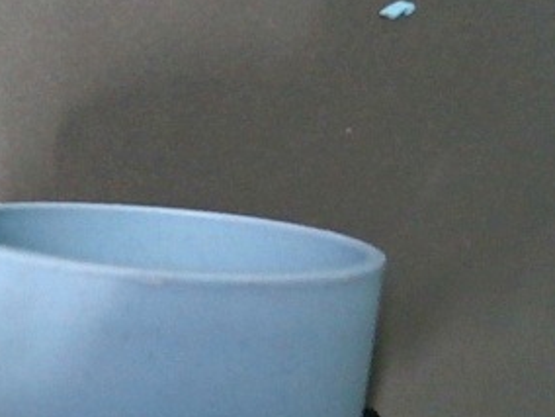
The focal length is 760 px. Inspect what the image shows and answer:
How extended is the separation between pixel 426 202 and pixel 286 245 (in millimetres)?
36

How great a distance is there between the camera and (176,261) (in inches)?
6.86

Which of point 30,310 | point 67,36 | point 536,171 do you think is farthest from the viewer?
point 536,171

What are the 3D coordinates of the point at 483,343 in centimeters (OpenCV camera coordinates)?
(4.9, 3.3, 19.3)

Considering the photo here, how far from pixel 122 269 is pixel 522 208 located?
0.12 metres

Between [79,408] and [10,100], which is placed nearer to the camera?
[79,408]

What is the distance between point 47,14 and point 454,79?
93 mm

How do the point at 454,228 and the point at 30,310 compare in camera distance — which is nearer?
the point at 30,310

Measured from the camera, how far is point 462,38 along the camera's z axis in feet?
0.58

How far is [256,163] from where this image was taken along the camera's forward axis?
0.18m

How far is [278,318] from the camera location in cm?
10.8

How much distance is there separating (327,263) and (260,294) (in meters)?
0.07

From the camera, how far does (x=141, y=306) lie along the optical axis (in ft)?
0.33

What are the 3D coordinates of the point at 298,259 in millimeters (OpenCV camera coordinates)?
(4, 11, 172)

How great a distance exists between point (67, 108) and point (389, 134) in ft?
0.24

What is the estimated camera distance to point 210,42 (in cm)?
16.9

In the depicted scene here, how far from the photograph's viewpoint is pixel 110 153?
6.75 inches

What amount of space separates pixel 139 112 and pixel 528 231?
0.10 metres

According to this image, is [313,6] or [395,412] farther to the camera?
[395,412]

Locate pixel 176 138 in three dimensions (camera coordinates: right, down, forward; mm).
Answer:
(-23, -16, 173)

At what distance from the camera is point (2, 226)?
0.542 feet

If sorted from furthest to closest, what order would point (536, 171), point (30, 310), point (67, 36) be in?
point (536, 171)
point (67, 36)
point (30, 310)

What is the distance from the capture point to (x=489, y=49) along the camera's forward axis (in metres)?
0.18
